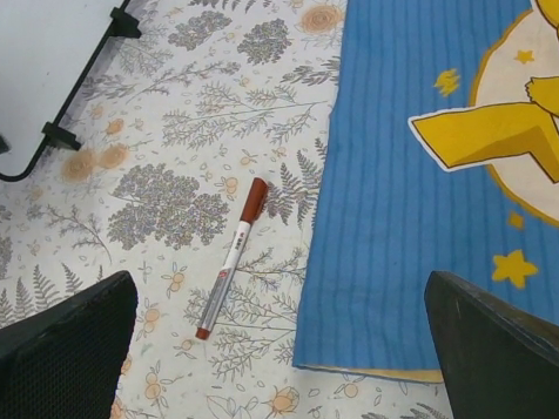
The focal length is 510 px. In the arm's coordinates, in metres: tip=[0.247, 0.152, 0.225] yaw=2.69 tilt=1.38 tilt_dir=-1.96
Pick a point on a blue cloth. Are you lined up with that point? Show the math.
Blue cloth: at (413, 221)
Spot straight below the gripper: (384, 402)
Gap right in the image ≈ 0.033 m
Gap up in the image ≈ 0.125 m
Image right, in the arm's axes = (cos(yaw), sin(yaw)) = (cos(2.69), sin(2.69)) = (-0.900, 0.436)
Image up, in the arm's axes = (-sin(yaw), cos(yaw)) = (-0.436, -0.900)
Move = gap right × image right + gap up × image up = 0.033 × (-0.900, 0.436) + 0.125 × (-0.436, -0.900) = (-0.084, -0.098) m
Target = tip + move = (0.247, 0.152) + (-0.084, -0.098) = (0.163, 0.054) m
Length of the move = √((-0.084)² + (-0.098)²) = 0.129 m
Lined up (within 0.02 m)? 0.129 ≥ 0.02, so no
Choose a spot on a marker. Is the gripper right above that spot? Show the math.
Marker: at (257, 191)
Spot straight below the gripper: (384, 402)
Gap right in the image ≈ -0.090 m
Gap up in the image ≈ 0.172 m
Image right, in the arm's axes = (cos(yaw), sin(yaw)) = (cos(2.69), sin(2.69)) = (-0.900, 0.436)
Image up, in the arm's axes = (-sin(yaw), cos(yaw)) = (-0.436, -0.900)
Move = gap right × image right + gap up × image up = -0.090 × (-0.900, 0.436) + 0.172 × (-0.436, -0.900) = (0.006, -0.194) m
Target = tip + move = (0.247, 0.152) + (0.006, -0.194) = (0.253, -0.042) m
Length of the move = √(0.006² + (-0.194)²) = 0.194 m
Lined up (within 0.02 m)? 0.194 ≥ 0.02, so no
